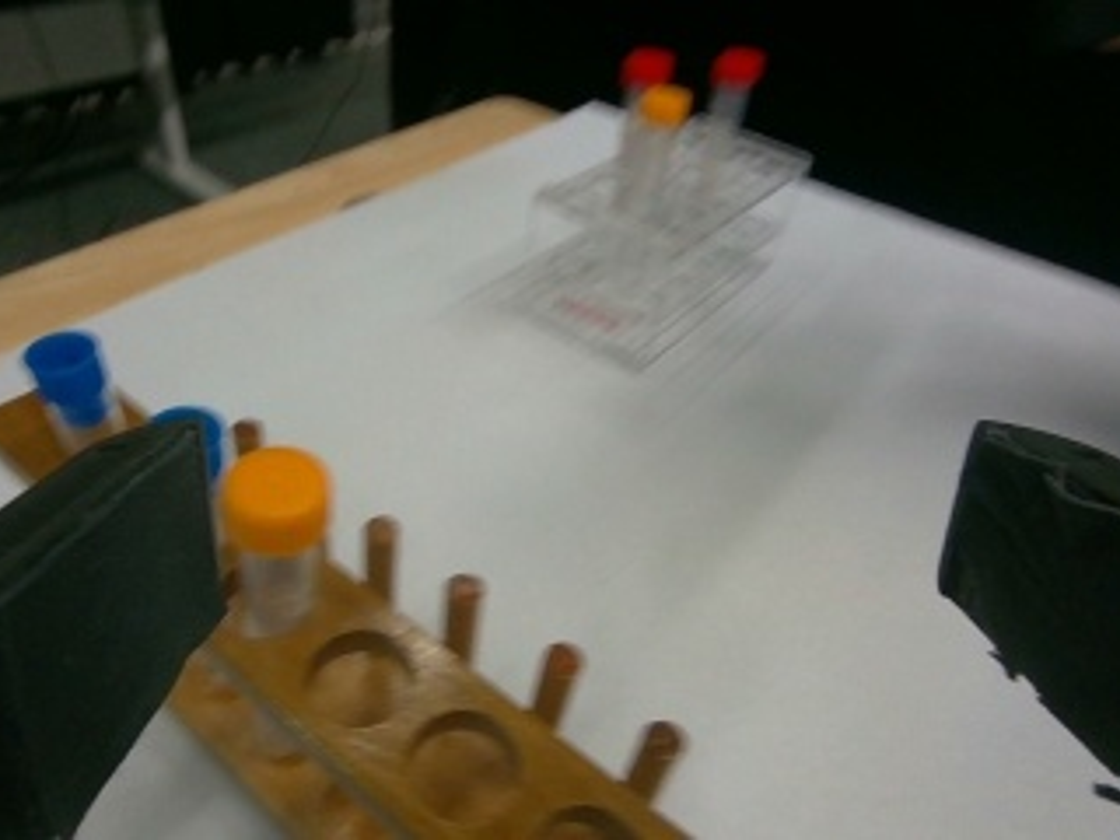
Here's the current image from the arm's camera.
To grasp the orange-capped tube at <278, 495>, the gripper must open about 1.7 centimeters.
Seen from the camera, the red cap at <740, 61> lies at a depth of 39.0 centimeters.
Comparing the blue cap at <61, 358> and the orange-capped tube at <278, 495>, the smaller distance from the camera belongs to the orange-capped tube.
Taking depth into account, the blue cap at <61, 358> and the red cap at <740, 61> are 35.3 centimeters apart.
